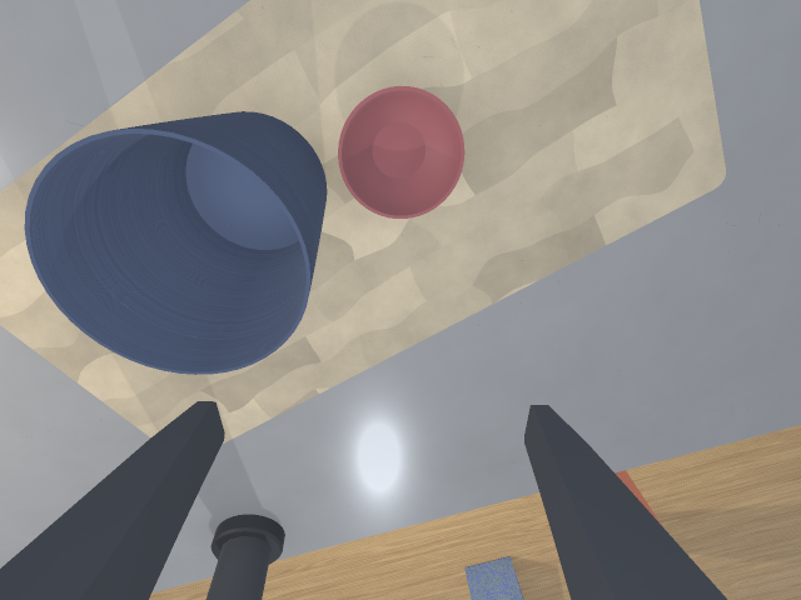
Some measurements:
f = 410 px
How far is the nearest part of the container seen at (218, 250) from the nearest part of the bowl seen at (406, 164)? 1.5 centimeters.
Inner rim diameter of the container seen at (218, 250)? 11.7 centimeters.
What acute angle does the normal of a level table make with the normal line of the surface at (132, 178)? 88°.
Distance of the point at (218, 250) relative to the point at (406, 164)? 16.4 centimeters.
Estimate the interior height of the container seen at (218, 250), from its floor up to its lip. 15.8 centimeters.
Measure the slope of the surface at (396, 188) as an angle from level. 40°.
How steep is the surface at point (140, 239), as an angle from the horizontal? 88°.
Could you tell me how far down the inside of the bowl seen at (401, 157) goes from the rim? 2.8 centimeters.
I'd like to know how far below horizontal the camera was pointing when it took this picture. 61°.
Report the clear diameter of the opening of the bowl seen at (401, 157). 8.7 centimeters.
